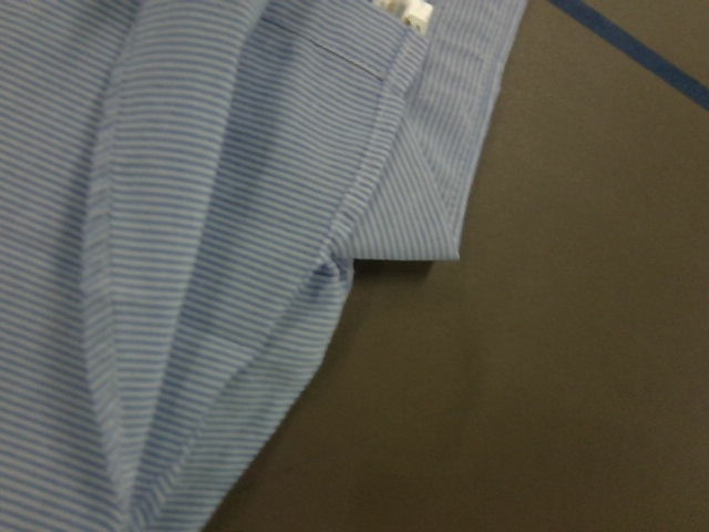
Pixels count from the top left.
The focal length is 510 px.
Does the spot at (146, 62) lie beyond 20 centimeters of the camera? No.
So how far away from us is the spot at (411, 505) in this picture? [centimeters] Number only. 18.5
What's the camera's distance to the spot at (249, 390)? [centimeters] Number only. 16.5
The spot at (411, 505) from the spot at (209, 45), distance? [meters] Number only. 0.171
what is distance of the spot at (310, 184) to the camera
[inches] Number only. 6.8
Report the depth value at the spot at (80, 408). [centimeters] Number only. 15.0
